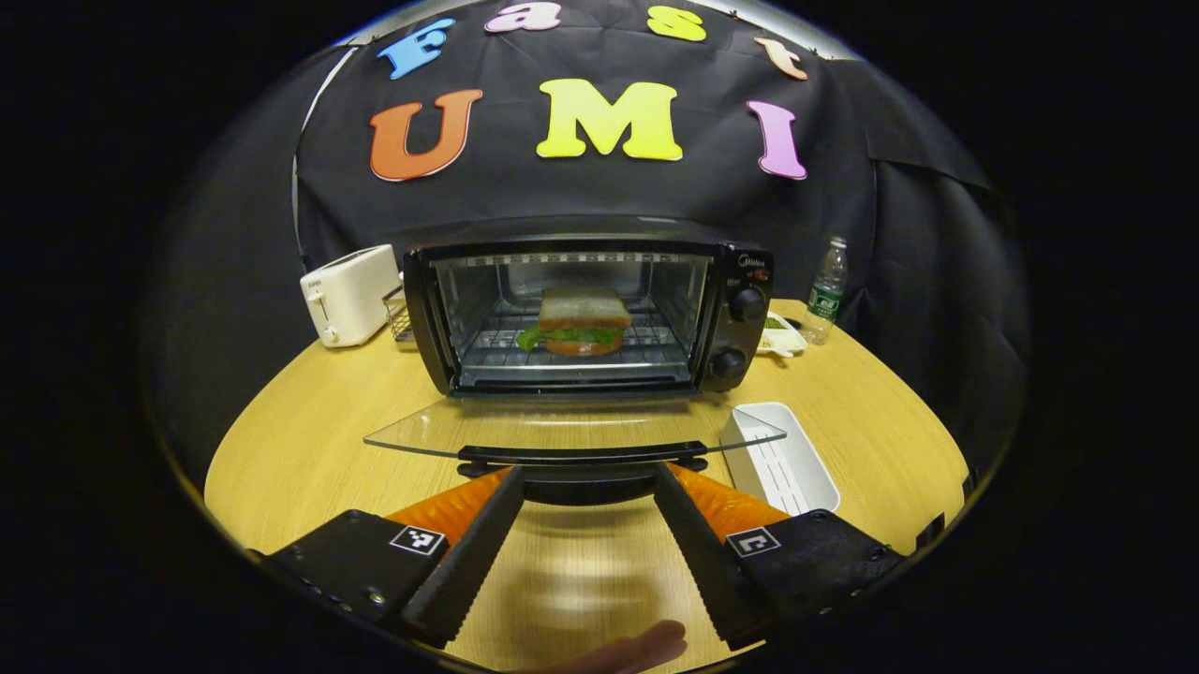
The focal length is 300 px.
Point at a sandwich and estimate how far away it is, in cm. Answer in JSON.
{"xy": [584, 319], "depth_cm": 29.2}
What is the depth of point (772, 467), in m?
0.214
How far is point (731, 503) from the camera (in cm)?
9.5
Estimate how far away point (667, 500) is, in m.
0.117
